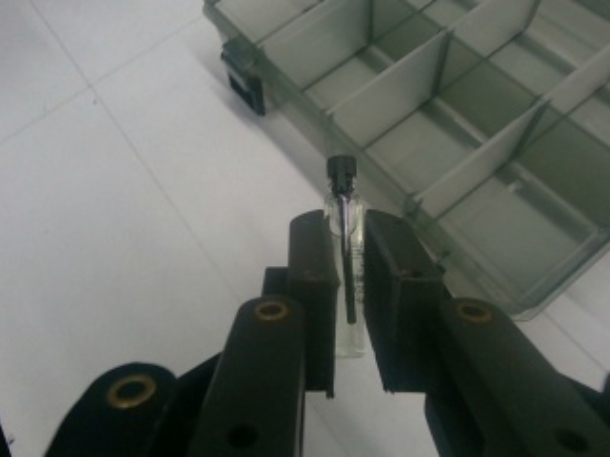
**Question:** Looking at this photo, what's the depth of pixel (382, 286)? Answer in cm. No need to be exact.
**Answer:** Approx. 8 cm

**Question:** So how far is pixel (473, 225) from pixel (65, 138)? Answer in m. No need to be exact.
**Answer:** Approx. 0.21 m

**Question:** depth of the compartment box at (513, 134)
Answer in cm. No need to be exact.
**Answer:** Approx. 15 cm

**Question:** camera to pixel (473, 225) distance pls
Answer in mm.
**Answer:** Approx. 175 mm

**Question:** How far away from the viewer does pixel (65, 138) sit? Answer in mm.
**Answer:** Approx. 226 mm

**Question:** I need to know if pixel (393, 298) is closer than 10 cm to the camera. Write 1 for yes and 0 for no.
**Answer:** 1

